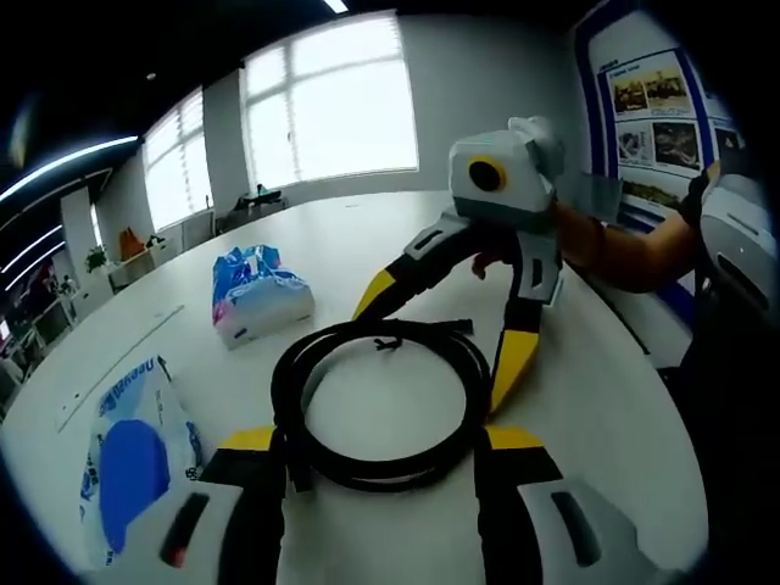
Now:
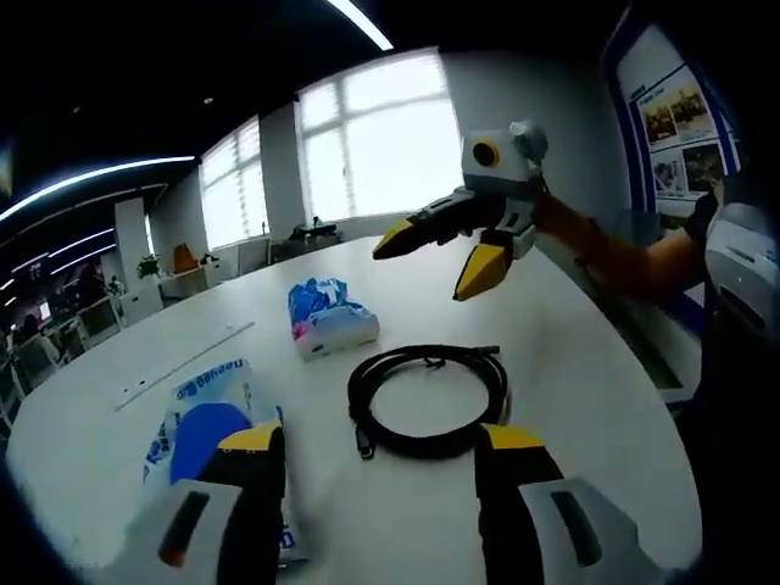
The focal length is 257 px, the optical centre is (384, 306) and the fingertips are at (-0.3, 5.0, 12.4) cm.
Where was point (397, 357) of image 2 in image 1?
[335, 336]
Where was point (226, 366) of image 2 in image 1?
[139, 369]
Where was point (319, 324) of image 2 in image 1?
[240, 302]
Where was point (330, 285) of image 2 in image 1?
[254, 253]
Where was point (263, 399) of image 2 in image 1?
[174, 411]
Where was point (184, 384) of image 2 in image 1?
[104, 396]
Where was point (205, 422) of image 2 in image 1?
[124, 444]
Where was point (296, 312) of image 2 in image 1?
[217, 290]
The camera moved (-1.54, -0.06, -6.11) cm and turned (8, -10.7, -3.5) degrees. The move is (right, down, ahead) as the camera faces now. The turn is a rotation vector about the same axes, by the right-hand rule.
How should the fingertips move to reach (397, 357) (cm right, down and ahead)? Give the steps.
Match in image 1: (335, 336)
Lens distortion: small
Without the rotation = (335, 336) rotated by (-8, 10.7, 3.5) degrees = (380, 371)
Disparity in x = 380 − 397 = -17 px
Pixels from centre = 380 − 384 = -4 px
Depth = (focal length × move right − pixels from centre × move ahead) ÷ disparity = (257 × (-1.54) − (-4) × (-6.11)) ÷ (-17) = (-395.78 − 24.44) ÷ (-17) = -420.22 ÷ (-17) = 24.7 cm
Right of the camera = (x − centre x) × depth ÷ focal length = (397 − 384) × 24.7 ÷ 257 = 1.2 cm
Down from the camera = (y − centre y) × depth ÷ focal length = (357 − 306) × 24.7 ÷ 257 = 4.9 cm
From the fingertips = (right, down, depth) − fingertips = (1.2, 4.9, 24.7) − (-0.3, 5.0, 12.4) = (1.5, -0.1, 12.3) cm
Between the fingers? no
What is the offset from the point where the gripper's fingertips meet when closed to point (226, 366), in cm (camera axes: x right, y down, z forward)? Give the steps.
Match in image 1: (139, 369)
Lens distortion: too large to triangulate
Depth ≈ 22.1 cm
Right of the camera ≈ -16.2 cm
Down from the camera ≈ 6.1 cm
From the fingertips = (right, down, depth) − fingertips = (-16.2, 6.1, 22.1) − (-0.3, 5.0, 12.4) = (-15.9, 1.1, 9.7) cm
Between the fingers? no
